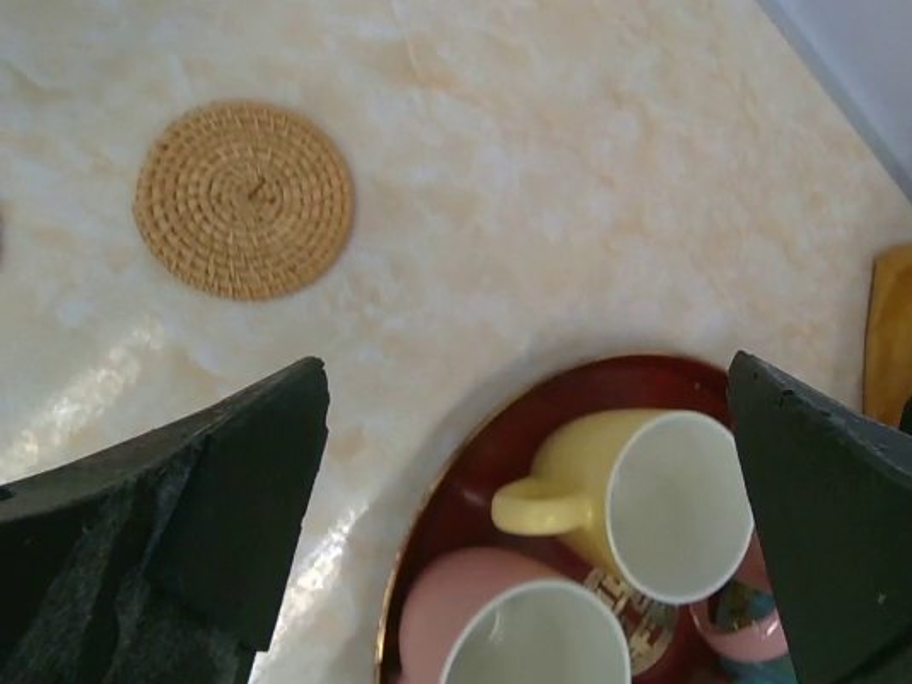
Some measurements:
<question>Looking at a transparency of this image from the side where it reads correctly, is the pale yellow cup located at <658, 498> to the left or right?</question>
<answer>Right.</answer>
<question>Which side edge of the image, right or left, would the pale yellow cup located at <658, 498> reach first if pushed sideways along the shortest route out?</question>
<answer>Right.</answer>
